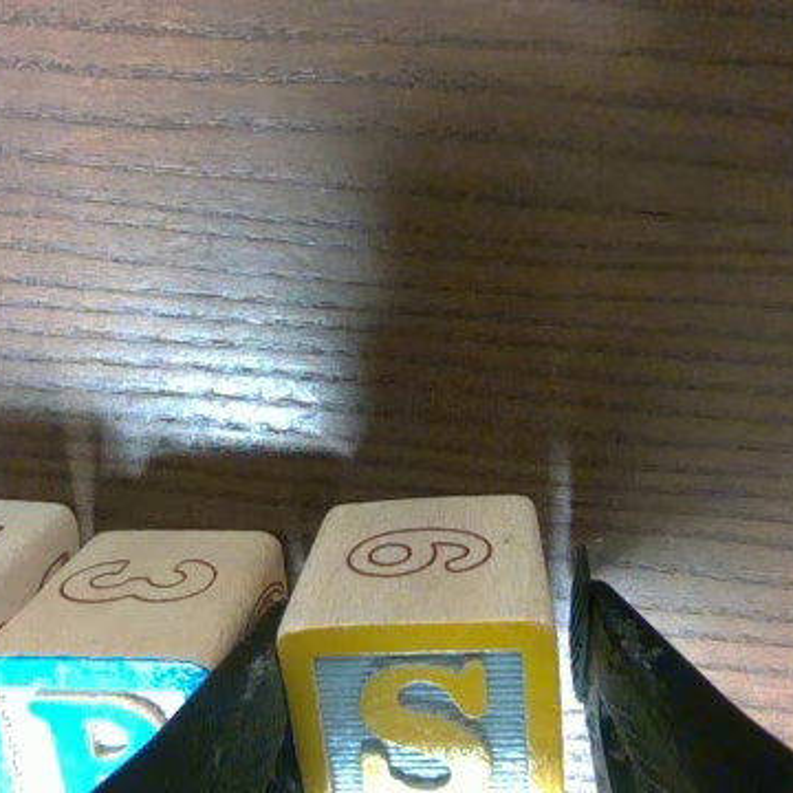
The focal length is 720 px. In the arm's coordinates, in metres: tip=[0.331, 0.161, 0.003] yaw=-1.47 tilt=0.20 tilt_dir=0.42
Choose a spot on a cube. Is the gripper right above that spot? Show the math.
Cube: at (417, 635)
Spot straight below the gripper: (421, 655)
Offset right in the picture ≈ 0.001 m
Offset up in the picture ≈ 0.013 m
Picture right, in the arm's axes = (cos(yaw), sin(yaw)) = (cos(-1.47), sin(-1.47)) = (0.101, -0.995)
Picture up, in the arm's axes = (-sin(yaw), cos(yaw)) = (0.995, 0.101)
Move = offset right × picture right + offset up × picture up = 0.001 × (0.101, -0.995) + 0.013 × (0.995, 0.101) = (0.013, 0.000) m
Target = tip + move = (0.331, 0.161) + (0.013, 0.000) = (0.344, 0.161) m
Length of the move = √(0.013² + 0.000²) = 0.013 m
Lined up (within 0.02 m)? 0.013 < 0.02, so yes
